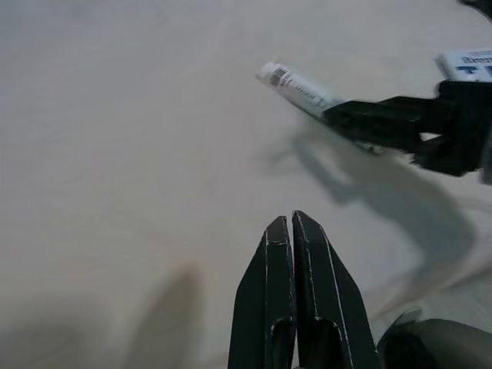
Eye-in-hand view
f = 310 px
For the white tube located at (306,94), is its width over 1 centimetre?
Yes

